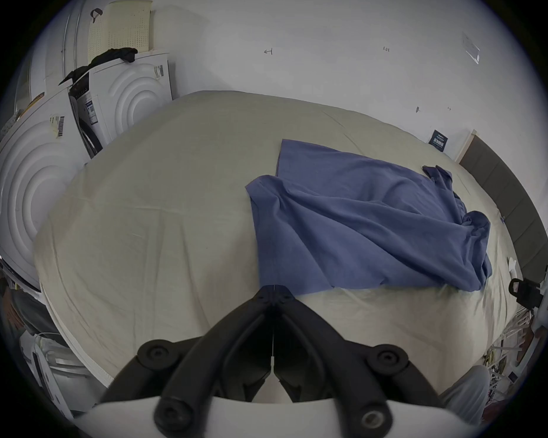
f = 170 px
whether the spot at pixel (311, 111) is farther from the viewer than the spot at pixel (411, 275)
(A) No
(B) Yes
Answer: (B) Yes
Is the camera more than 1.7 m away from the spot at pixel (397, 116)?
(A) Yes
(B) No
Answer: (B) No
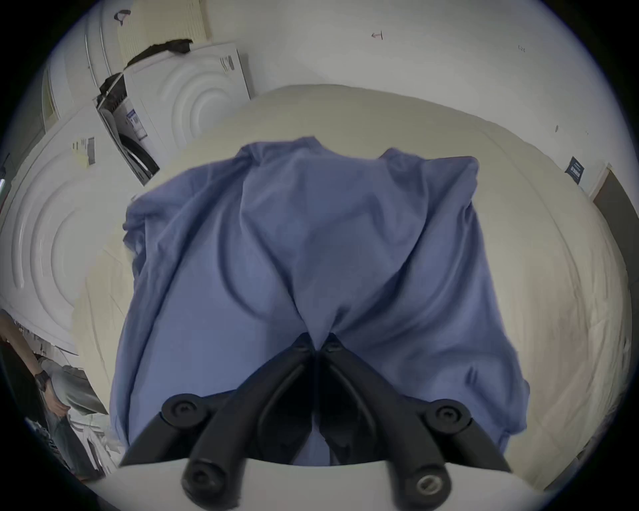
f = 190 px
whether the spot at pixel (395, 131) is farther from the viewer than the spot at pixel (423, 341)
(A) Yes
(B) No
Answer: (A) Yes
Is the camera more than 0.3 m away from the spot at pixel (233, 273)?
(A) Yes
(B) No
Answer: (B) No
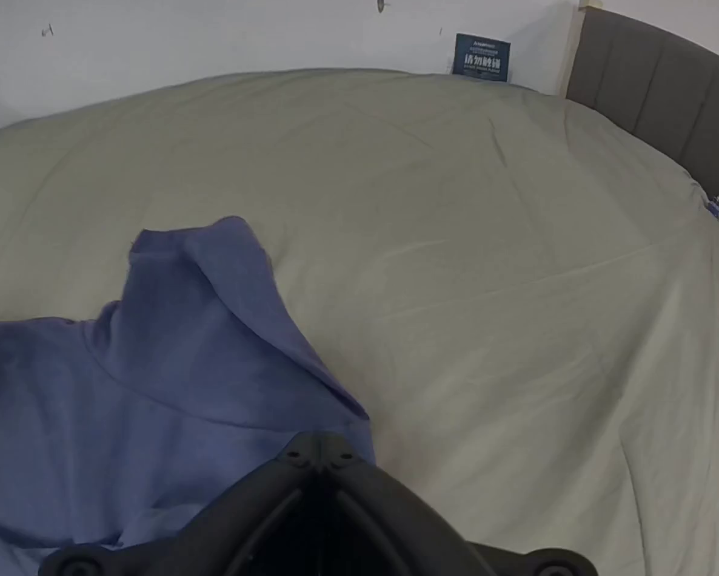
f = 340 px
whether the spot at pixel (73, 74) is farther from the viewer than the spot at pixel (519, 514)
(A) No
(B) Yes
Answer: (B) Yes
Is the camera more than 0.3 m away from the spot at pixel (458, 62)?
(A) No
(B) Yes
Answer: (B) Yes
